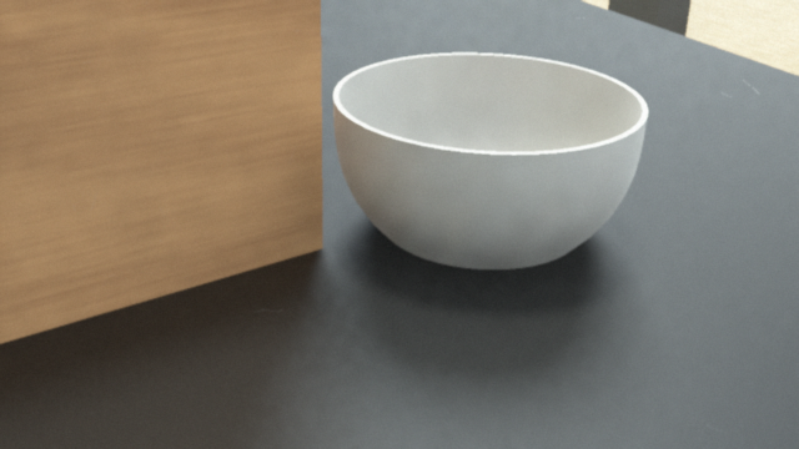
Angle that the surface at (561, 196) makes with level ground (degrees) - 83°
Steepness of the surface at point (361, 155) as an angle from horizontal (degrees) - 87°
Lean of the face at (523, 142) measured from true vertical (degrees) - 27°
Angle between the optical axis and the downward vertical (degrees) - 64°
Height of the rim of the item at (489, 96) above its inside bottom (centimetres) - 5 cm
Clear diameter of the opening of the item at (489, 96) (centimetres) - 10 cm
